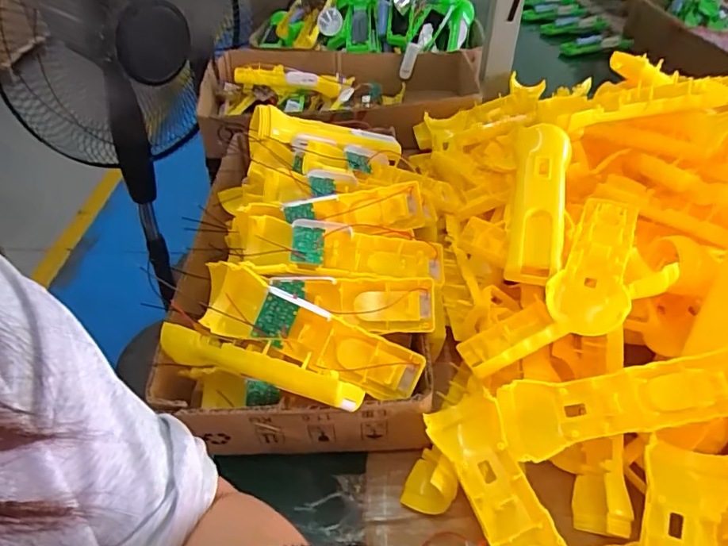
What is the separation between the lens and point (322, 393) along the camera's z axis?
338 millimetres

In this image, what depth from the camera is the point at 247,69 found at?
0.790 metres

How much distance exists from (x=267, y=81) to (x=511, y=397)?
0.624 m

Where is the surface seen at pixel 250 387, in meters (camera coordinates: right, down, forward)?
(-0.087, 0.088, 0.401)

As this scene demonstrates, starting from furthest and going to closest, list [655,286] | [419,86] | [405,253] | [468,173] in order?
[419,86] > [468,173] > [405,253] > [655,286]

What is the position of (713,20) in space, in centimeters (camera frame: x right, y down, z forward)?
(76.1, -55.0, 113.9)

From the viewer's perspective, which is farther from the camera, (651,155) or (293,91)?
(293,91)

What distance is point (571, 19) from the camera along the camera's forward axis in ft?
4.307

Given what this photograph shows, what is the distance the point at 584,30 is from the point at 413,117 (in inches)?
30.12

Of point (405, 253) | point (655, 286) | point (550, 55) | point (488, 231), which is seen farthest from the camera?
point (550, 55)

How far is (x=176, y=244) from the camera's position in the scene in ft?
3.697

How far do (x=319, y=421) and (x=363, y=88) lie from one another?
63.2cm

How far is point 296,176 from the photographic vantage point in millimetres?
479

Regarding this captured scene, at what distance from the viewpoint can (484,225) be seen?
49.5cm

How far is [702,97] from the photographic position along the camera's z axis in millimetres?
472

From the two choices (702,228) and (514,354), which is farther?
(702,228)

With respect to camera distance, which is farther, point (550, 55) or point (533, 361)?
point (550, 55)

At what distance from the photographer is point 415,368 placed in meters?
0.390

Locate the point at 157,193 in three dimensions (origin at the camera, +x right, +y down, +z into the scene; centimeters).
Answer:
(-41.0, -15.8, 103.9)

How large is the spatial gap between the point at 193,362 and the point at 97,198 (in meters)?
0.690

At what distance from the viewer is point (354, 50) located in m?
0.916

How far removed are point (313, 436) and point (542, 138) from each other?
31.5 cm

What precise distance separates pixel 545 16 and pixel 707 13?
14.38 inches
